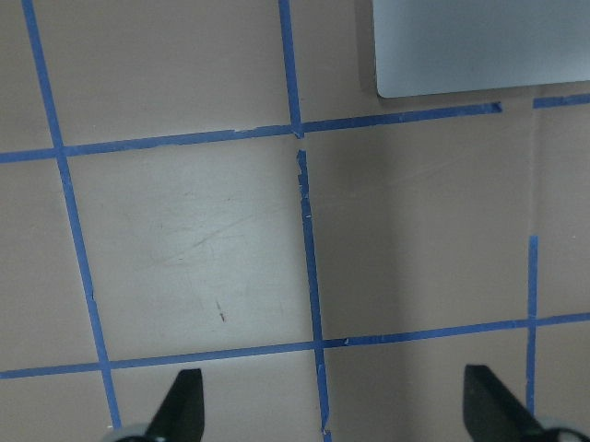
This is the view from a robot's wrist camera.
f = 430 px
So how far away from us is the notebook at x=479, y=47 in this picture?
(A) 64.8 inches (B) 16.3 inches (C) 8.2 inches (D) 32.5 inches
B

Estimate the distance that separates the notebook at x=479, y=47 and point x=127, y=95.
(A) 4.5 inches (B) 7.8 inches (C) 2.6 inches (D) 13.7 inches
D

Which has the larger depth value, point x=6, y=172 or point x=175, y=427?
(A) point x=175, y=427 (B) point x=6, y=172
B

From where this photo was taken, how far away is point x=466, y=212?
(A) 17.9 inches (B) 36.5 inches
A

Tell me how much more distant point x=413, y=388 is than point x=127, y=95.
(A) 1.1 inches (B) 0.6 inches (C) 1.8 inches (D) 3.1 inches
D

Point x=470, y=328 — depth?
(A) 73.5 inches (B) 19.1 inches (C) 37.5 inches
B

